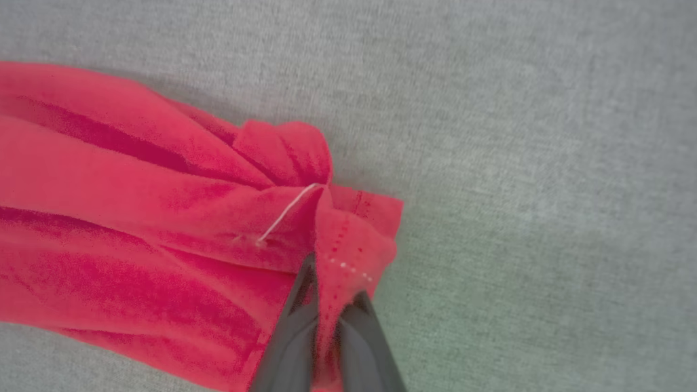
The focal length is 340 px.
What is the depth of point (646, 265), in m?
0.12
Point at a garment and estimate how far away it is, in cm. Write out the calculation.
Location: (88, 231)
Opposite edges: (94, 344), (156, 93)
Span in the image = sqrt((156 - 94)^2 + (344 - 93)^2) = 259 px
Real span: about 11.4 cm
Distance = focal length * real span / span in the image = 340 * 11.4 / 259 = 15.0 cm
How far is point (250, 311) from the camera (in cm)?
12.9
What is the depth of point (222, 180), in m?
0.13
